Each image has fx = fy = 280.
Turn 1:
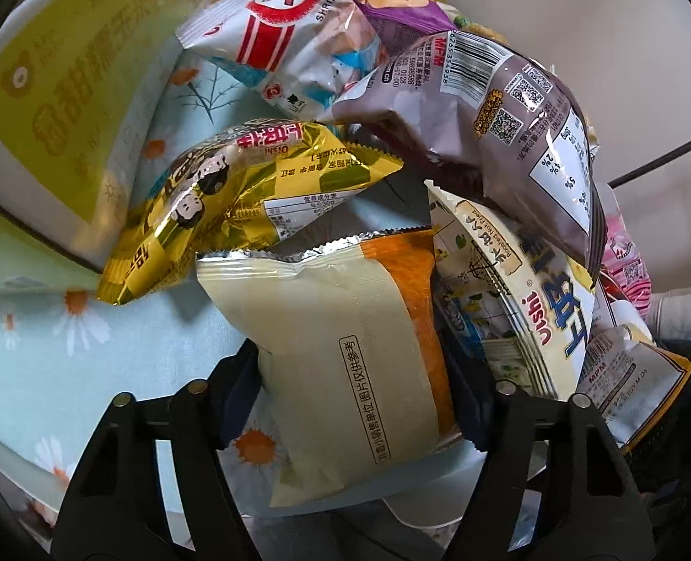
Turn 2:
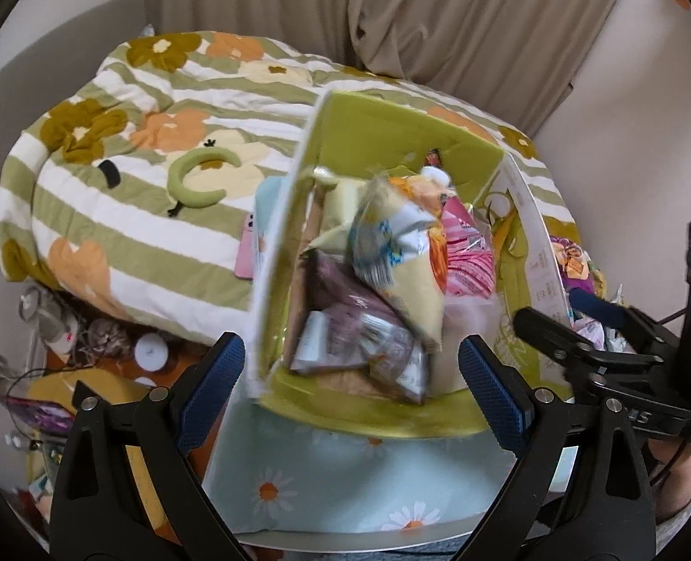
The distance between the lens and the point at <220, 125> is 25 in.
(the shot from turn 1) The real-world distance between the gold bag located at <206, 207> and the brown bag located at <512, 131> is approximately 4 in.
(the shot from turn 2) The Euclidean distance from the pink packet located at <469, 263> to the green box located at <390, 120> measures 7 in.
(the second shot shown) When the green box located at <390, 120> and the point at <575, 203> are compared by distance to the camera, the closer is the green box located at <390, 120>.
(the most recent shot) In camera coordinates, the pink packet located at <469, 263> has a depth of 10 in.
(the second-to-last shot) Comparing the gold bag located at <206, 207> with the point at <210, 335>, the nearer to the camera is the gold bag located at <206, 207>.
